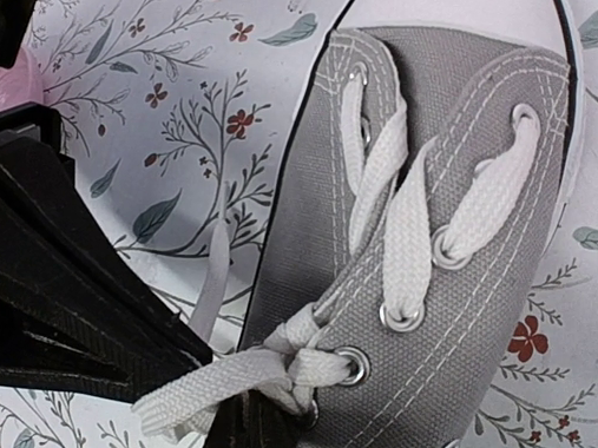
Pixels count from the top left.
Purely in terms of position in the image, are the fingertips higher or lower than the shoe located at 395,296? lower
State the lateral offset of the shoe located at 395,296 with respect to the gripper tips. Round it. right: 3 cm
